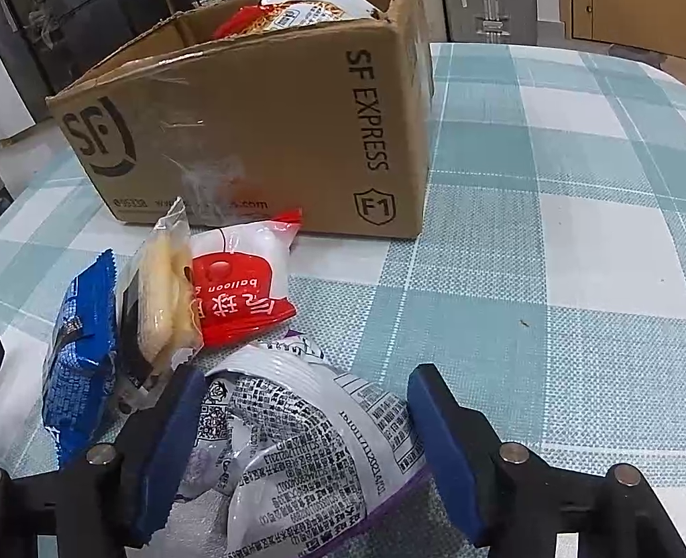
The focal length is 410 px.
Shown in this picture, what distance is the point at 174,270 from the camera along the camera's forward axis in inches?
5.78

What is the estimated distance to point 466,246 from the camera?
0.187m

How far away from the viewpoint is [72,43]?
1612 millimetres

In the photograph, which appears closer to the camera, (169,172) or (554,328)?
(554,328)

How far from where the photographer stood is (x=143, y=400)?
141 mm

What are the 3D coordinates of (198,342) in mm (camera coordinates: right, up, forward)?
(-50, -22, 136)

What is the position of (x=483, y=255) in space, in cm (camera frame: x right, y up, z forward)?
(6.5, 1.0, 18.1)

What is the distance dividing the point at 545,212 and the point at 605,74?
0.242m

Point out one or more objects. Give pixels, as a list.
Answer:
- clear-wrapped yellow cake (163, 296)

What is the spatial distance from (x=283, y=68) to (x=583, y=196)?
0.168 metres

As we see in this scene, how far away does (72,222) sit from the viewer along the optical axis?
280 millimetres

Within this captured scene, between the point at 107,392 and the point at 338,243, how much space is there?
12.6 centimetres

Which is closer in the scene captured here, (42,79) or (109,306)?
(109,306)

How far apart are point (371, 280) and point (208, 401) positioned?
0.095m

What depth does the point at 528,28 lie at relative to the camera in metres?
1.226

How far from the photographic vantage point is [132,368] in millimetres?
136

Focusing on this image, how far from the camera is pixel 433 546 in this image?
106mm

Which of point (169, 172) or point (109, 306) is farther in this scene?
point (169, 172)
